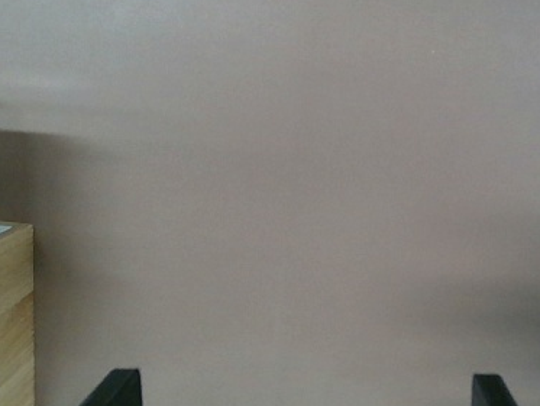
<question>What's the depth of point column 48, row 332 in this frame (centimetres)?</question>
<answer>65.6 centimetres</answer>
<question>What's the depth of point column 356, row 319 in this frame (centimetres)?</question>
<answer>60.5 centimetres</answer>
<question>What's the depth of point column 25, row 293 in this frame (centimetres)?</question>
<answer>63.0 centimetres</answer>
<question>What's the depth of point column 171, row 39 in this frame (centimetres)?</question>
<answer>56.2 centimetres</answer>
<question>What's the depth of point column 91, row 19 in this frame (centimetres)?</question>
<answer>56.7 centimetres</answer>
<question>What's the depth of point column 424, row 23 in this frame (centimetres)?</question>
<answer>52.4 centimetres</answer>
